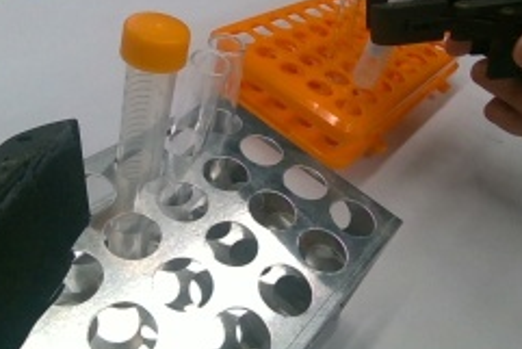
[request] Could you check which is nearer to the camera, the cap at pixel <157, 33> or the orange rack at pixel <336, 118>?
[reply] Weighing the cap at pixel <157, 33> against the orange rack at pixel <336, 118> for camera distance, the nearer is the cap.
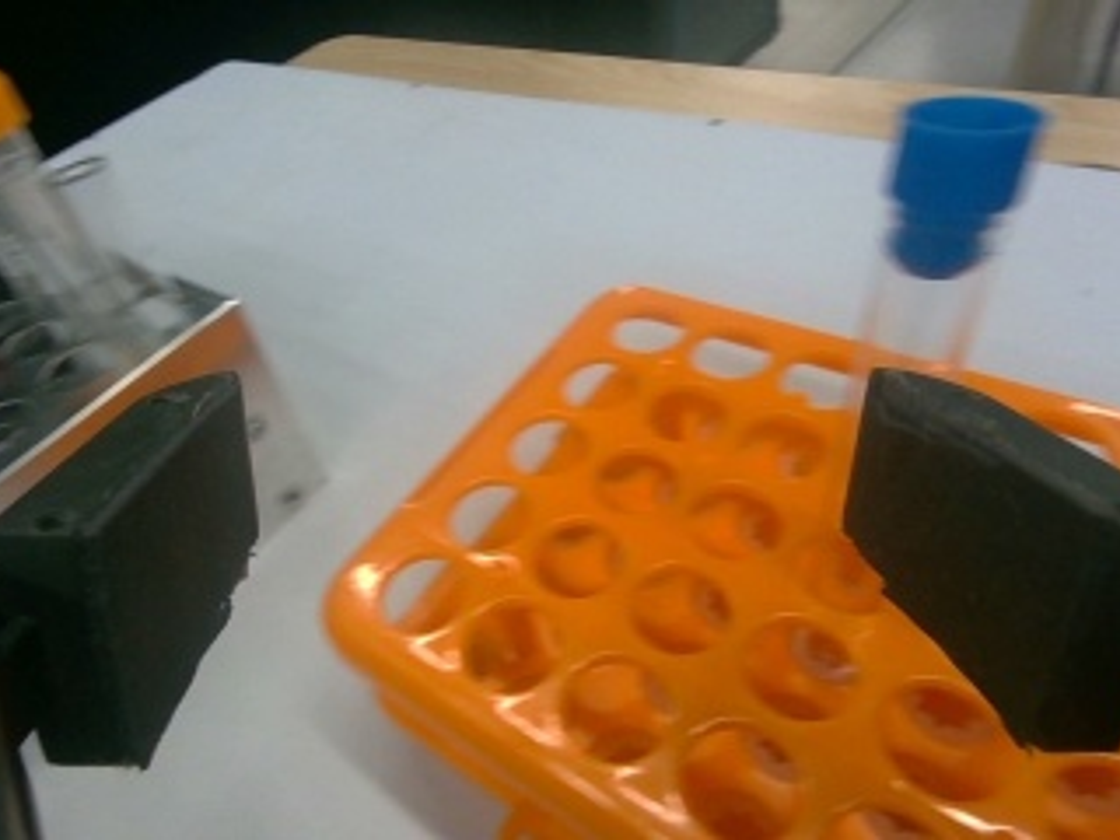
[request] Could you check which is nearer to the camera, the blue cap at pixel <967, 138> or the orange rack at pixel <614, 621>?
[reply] Weighing the blue cap at pixel <967, 138> against the orange rack at pixel <614, 621> for camera distance, the nearer is the blue cap.
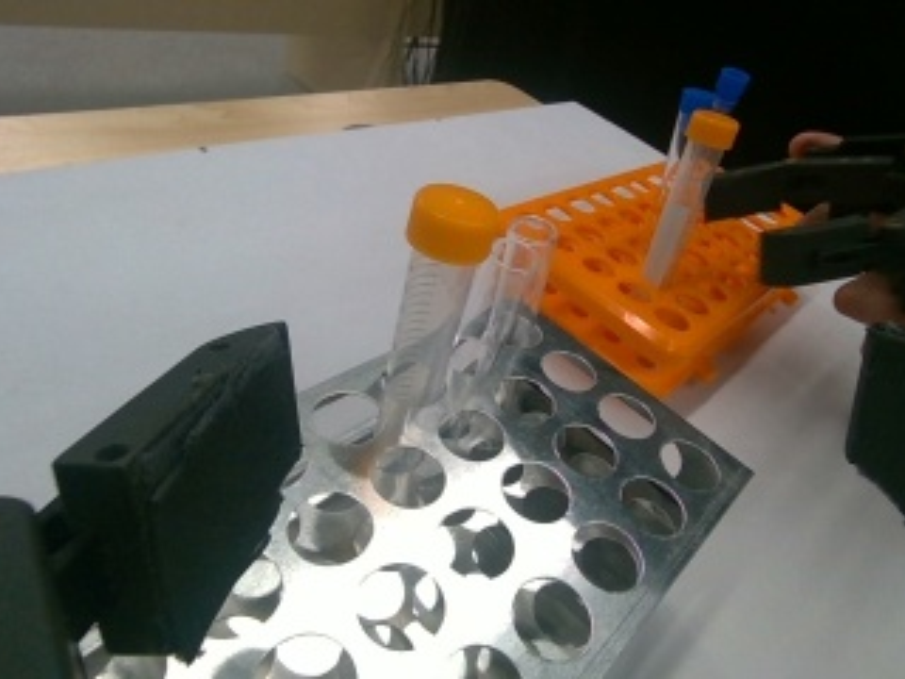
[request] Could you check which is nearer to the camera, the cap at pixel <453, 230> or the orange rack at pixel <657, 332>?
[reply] Weighing the cap at pixel <453, 230> against the orange rack at pixel <657, 332> for camera distance, the nearer is the cap.
